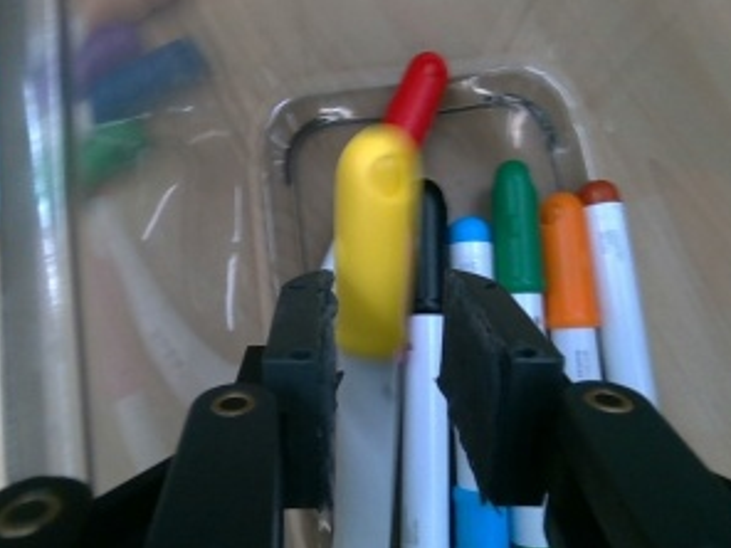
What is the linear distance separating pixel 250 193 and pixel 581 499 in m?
0.160

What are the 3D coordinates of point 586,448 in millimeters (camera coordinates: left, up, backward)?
(-26, -21, -64)

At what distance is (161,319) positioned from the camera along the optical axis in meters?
0.190

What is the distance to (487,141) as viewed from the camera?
207 mm

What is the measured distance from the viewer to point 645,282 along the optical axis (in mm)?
202

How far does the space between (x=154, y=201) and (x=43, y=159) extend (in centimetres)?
13.7

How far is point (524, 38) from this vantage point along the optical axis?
214mm

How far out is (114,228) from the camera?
19.4cm

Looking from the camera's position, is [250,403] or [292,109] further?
[292,109]

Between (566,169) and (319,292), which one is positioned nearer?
(319,292)

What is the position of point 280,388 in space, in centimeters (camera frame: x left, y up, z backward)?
(1.2, -1.6, -7.3)

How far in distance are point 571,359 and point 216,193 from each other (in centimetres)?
13.7

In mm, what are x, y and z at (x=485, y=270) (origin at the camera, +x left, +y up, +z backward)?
(-40, 1, -181)

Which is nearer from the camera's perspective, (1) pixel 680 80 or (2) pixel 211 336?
(2) pixel 211 336

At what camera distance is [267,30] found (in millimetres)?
210

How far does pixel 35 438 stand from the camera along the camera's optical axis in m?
0.061

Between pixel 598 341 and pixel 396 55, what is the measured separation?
0.130 meters

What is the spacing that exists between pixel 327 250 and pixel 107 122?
0.094 m

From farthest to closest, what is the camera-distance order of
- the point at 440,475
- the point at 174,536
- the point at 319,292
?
the point at 440,475, the point at 319,292, the point at 174,536

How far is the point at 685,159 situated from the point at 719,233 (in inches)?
1.22

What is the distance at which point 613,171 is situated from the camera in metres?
0.208

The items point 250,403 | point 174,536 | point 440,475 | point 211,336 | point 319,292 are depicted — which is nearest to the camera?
point 174,536

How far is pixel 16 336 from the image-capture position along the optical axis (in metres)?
0.063
